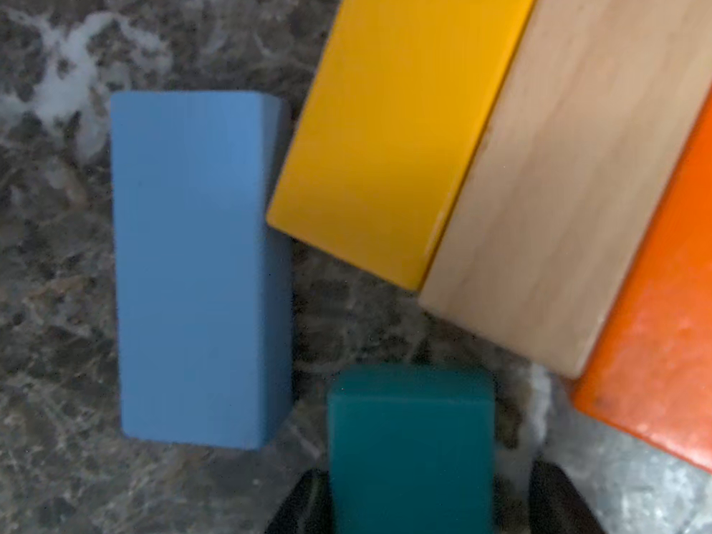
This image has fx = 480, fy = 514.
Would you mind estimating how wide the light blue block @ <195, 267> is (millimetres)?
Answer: 31 millimetres
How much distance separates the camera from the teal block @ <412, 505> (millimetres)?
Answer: 84 millimetres
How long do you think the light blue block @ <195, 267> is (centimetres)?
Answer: 6.0 centimetres
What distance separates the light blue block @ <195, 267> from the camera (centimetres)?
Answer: 8.6 centimetres
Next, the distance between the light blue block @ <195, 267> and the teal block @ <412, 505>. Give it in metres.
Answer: 0.055 metres
